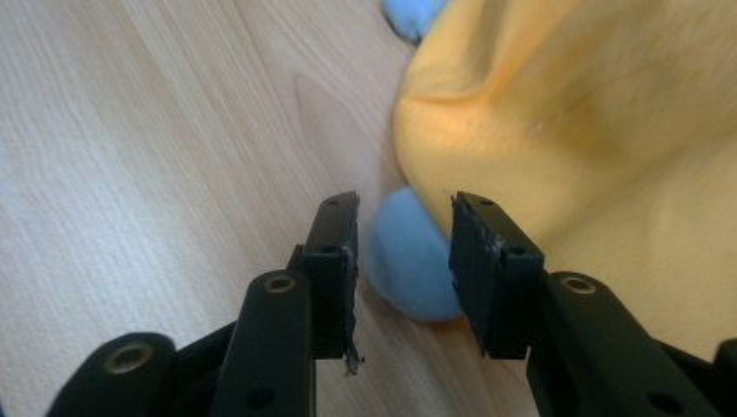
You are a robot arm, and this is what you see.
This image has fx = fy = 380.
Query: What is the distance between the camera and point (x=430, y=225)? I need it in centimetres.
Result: Roughly 12.8 centimetres from the viewpoint.
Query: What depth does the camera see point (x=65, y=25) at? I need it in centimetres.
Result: It's roughly 14.7 centimetres from the lens.
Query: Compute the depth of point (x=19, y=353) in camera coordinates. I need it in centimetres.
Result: 10.9 centimetres, roughly.
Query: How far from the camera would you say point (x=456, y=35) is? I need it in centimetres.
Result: About 16.6 centimetres.
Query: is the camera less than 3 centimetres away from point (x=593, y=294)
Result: No.
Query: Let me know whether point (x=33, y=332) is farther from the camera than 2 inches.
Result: Yes.
